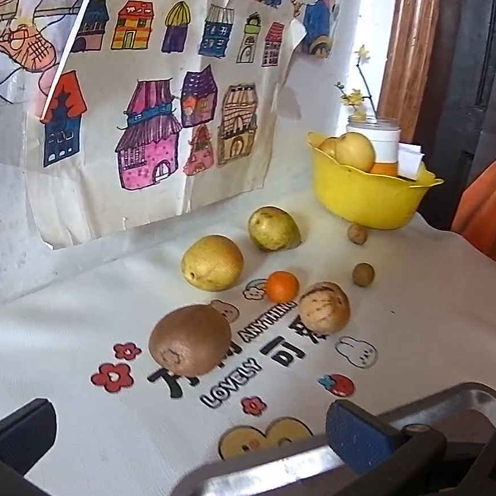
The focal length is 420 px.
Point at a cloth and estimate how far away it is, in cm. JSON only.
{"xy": [445, 318], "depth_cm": 43.0}
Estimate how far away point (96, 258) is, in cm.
43.0
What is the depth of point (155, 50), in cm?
34.4
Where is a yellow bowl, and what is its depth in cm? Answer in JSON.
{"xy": [375, 202], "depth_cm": 54.4}
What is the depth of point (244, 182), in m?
0.557
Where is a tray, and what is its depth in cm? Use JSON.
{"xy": [277, 483], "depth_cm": 24.5}
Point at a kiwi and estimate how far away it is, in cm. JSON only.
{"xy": [191, 338], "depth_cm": 29.8}
